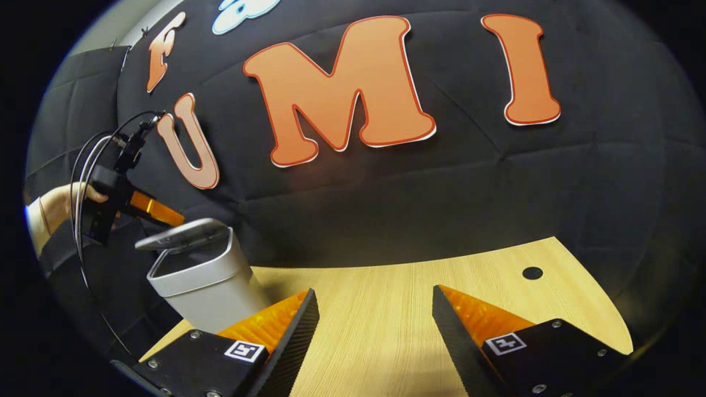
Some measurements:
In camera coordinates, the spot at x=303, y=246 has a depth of 29.9 in.
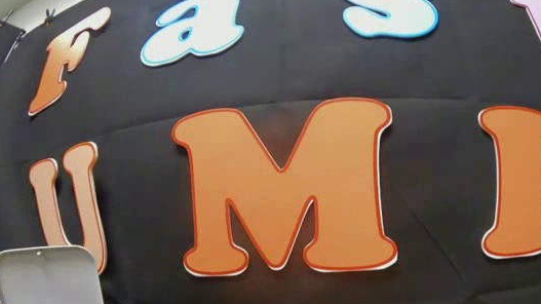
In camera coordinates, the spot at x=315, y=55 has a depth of 27.6 in.
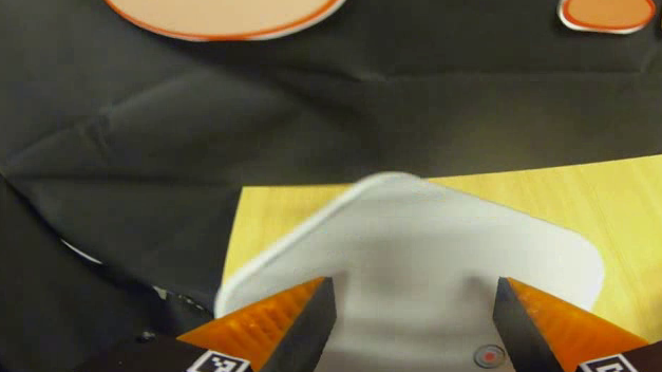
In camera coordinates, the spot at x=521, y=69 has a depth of 12.2 in.
